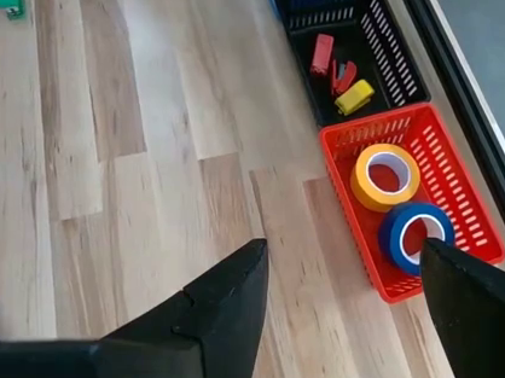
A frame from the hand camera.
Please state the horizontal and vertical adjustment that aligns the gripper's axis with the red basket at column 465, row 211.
127 millimetres right, 87 millimetres down
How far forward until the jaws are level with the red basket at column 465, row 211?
220 millimetres
